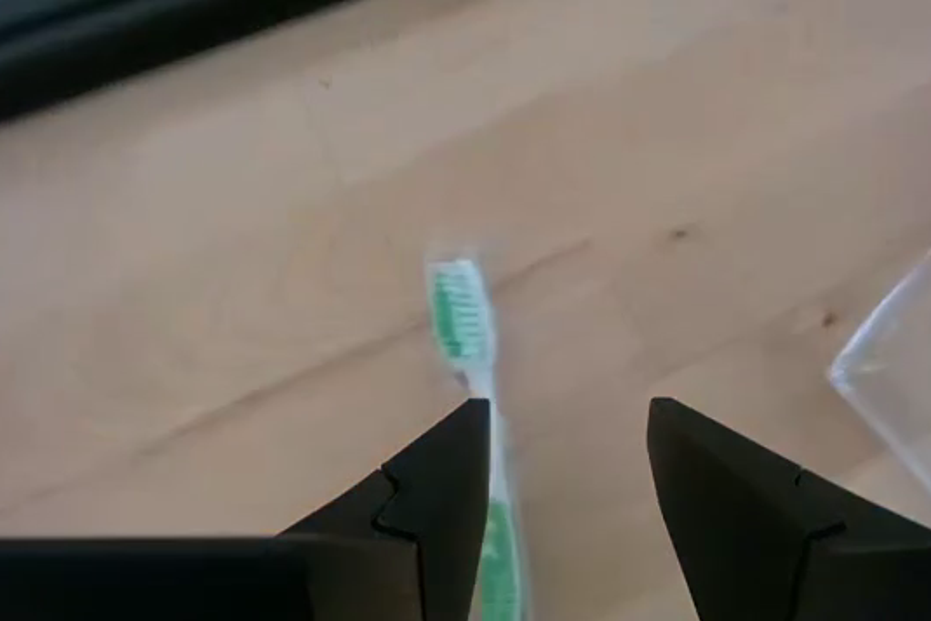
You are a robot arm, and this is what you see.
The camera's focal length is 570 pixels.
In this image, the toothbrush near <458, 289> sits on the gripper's left.
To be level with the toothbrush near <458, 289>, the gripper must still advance 2.0 inches.
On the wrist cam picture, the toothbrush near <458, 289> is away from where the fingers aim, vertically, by 0.4 inches up.
